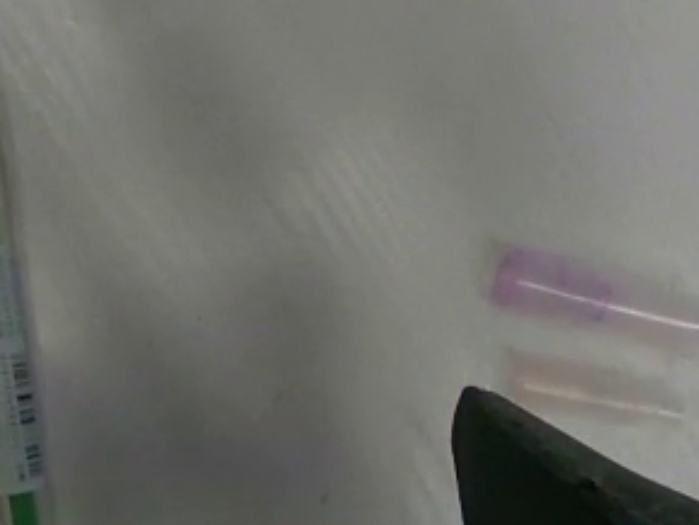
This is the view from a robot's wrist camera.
Prompt: how far away is pixel x=350, y=271 from the camera in this shot
I need it in millimetres.
Response: About 191 mm.

Prompt: What distance separates pixel x=197, y=419 from the camera? I need it in millimetres.
Response: It's 186 mm away.

Prompt: What is the depth value of pixel x=253, y=504? I need it in millimetres.
Response: Close to 187 mm.

Prompt: Depth of pixel x=438, y=23 from the viewer? I need it in millimetres.
Response: Pixel x=438, y=23 sits about 195 mm away.

Prompt: I want to know how far pixel x=438, y=492 is from the camera. I need it in millimetres.
Response: I'd say 192 mm.

